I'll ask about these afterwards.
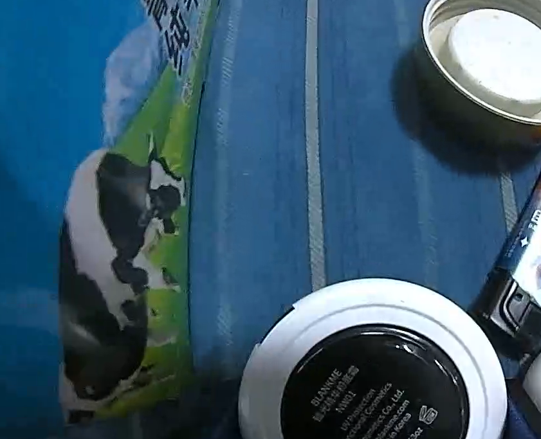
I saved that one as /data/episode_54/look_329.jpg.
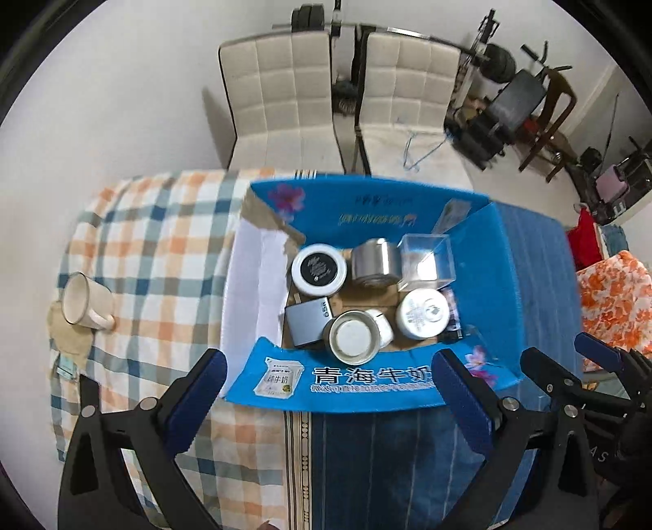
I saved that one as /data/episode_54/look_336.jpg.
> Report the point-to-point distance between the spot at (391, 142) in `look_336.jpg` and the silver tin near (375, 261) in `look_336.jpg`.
Roughly 73.6 cm
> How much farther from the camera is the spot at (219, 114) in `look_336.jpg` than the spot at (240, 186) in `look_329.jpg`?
66.5 cm
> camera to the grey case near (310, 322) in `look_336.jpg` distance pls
Roughly 27.8 cm
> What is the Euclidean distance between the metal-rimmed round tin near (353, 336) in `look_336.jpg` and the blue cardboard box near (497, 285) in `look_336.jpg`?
Roughly 18.2 cm
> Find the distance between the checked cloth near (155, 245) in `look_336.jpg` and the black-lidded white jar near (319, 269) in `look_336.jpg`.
Roughly 27.3 cm
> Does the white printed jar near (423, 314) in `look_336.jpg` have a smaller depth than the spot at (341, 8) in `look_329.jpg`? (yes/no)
No
